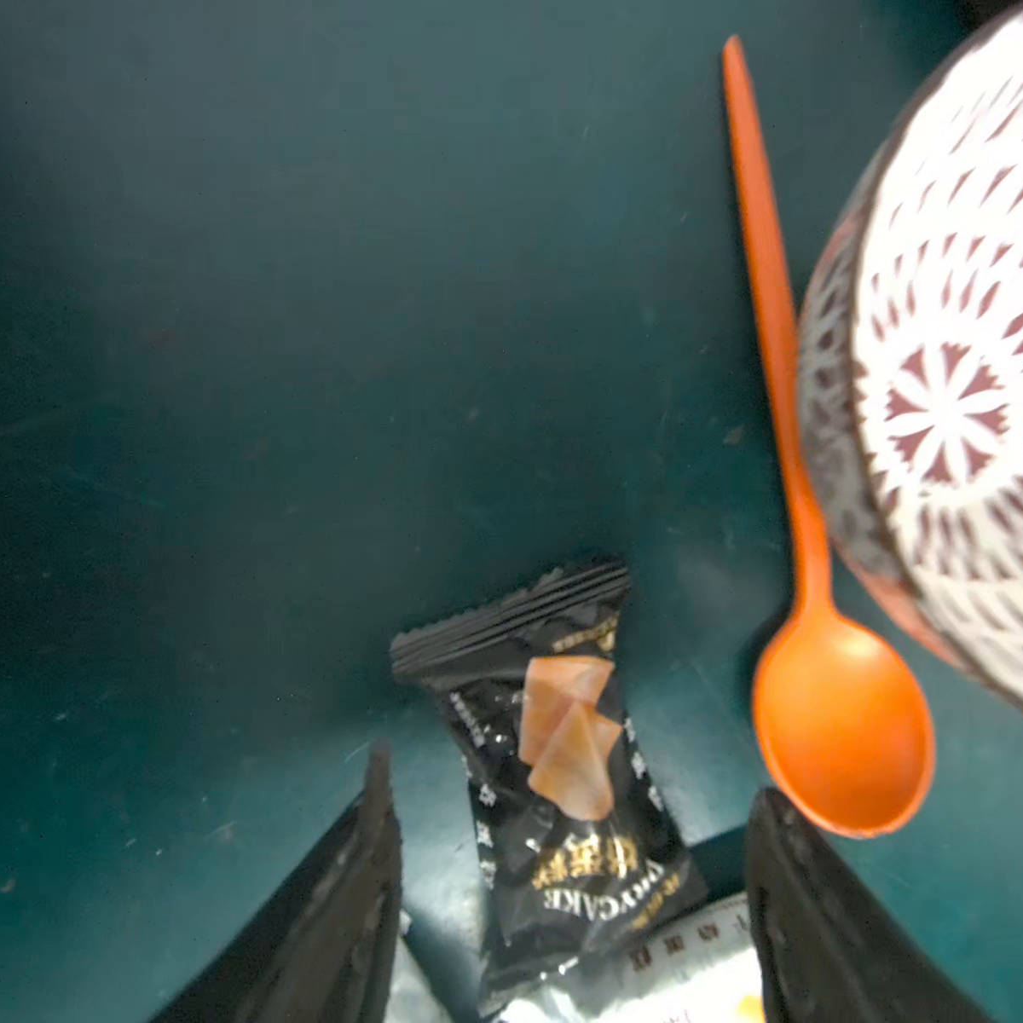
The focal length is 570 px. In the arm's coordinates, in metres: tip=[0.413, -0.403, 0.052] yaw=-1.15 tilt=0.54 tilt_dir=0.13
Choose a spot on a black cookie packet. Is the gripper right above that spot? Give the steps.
Black cookie packet: pixel (563, 781)
Going straight down, the gripper lands at: (557, 759)
Error right in the picture ~ 0.002 m
Error up in the picture ~ -0.004 m
Picture right, in the arm's axes = (cos(yaw), sin(yaw)) = (cos(-1.15), sin(-1.15)) = (0.408, -0.913)
Picture up, in the arm's axes = (-sin(yaw), cos(yaw)) = (0.913, 0.408)
Move = error right * picture right + error up * picture up = 0.002 * (0.408, -0.913) + (-0.004) * (0.913, 0.408) = (-0.003, -0.003) m
Target = tip + move = (0.413, -0.403) + (-0.003, -0.003) = (0.410, -0.406) m
Length of the move = sqrt((-0.003)**2 + (-0.003)**2) = 0.004 m
Lined up (within 0.02 m)? 0.004 < 0.02, so yes
